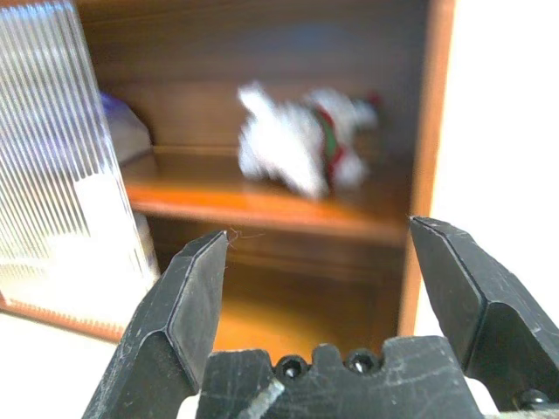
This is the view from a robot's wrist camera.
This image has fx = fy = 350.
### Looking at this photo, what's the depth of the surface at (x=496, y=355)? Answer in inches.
2.7 in

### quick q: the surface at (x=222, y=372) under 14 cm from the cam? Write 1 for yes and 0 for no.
1

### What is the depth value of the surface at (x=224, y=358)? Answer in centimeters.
6.5 cm

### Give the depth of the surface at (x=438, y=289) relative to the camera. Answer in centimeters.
8.9 cm

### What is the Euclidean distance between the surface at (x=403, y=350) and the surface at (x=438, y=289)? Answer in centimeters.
3.1 cm

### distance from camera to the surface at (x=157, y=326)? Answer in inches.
2.7 in

